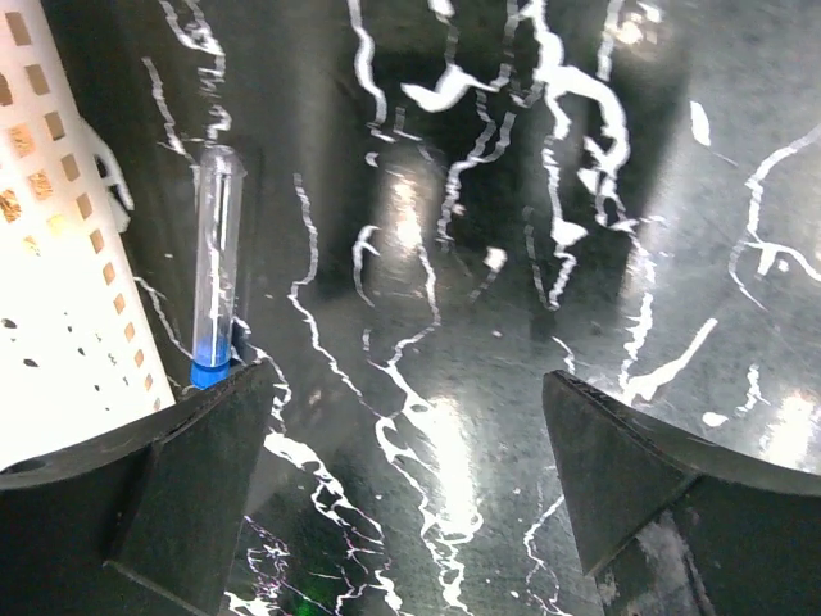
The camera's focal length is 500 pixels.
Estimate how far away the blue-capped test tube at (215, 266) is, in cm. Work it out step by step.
Real size ≈ 1.4 cm
Edges: (196, 265), (236, 268)
Size in the image = √((236 − 196)² + (268 − 265)²) = 40 px
Distance = focal length × real size / size in the image = 500 × 1.4 / 40 = 17.5 cm
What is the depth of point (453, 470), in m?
0.20
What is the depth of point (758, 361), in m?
0.15
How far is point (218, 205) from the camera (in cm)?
15.2
